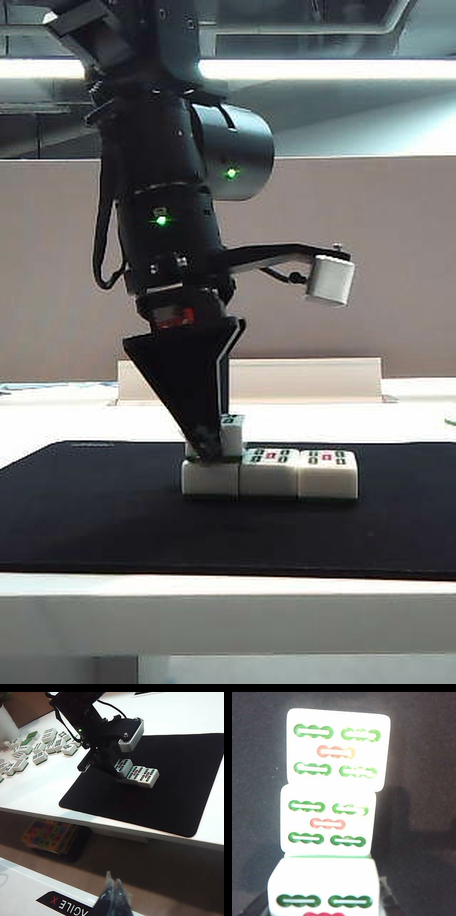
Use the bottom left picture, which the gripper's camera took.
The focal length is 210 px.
From the lens, the tile @ [122, 766] is about 48.8 centimeters away.
Edge to edge, the tile @ [122, 766] spans 3.6 centimeters.
